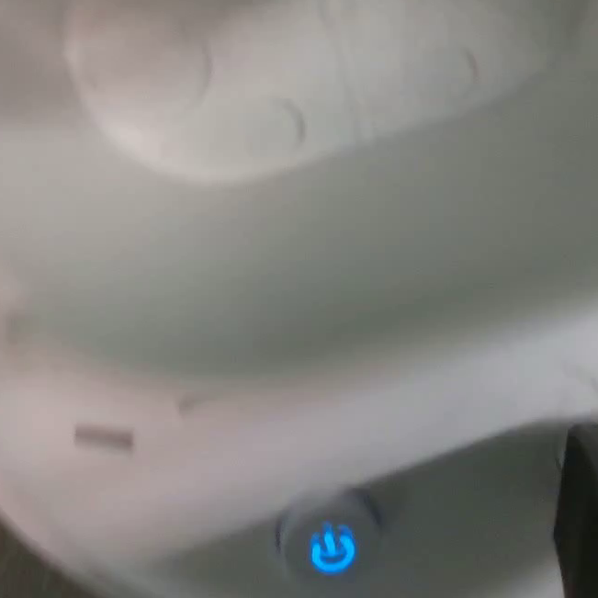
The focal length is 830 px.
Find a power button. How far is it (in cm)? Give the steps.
Location: (330, 527)
Edges: (280, 548), (379, 529)
Size in the image = √((379 - 280)² + (548 - 529)²) = 101 px
Actual size ≈ 1.5 cm
Distance = focal length · actual size / size in the image = 830 · 1.5 / 101 = 12.3 cm
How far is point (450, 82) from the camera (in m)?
0.105
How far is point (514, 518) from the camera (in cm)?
12.8
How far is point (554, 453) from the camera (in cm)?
12.4
